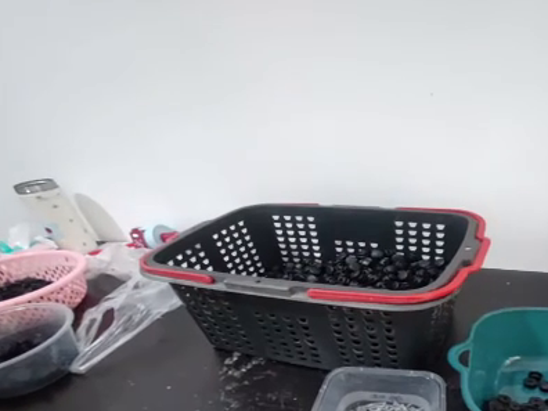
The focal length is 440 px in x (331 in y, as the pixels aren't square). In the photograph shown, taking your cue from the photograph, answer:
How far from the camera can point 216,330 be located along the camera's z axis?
53.3 centimetres

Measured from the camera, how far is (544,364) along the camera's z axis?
0.398 metres

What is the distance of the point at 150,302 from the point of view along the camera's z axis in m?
0.680

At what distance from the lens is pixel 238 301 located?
0.476 m

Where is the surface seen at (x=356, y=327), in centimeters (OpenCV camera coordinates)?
(7.8, 15.7, 40.7)

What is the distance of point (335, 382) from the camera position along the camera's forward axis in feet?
1.253

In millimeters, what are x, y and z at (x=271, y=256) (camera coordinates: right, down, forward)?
(-4, 105, 692)

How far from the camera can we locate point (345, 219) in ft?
1.978

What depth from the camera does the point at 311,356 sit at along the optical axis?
1.540 feet

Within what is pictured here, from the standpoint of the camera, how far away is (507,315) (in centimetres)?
41.7

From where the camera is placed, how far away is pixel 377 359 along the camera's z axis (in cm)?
41.8
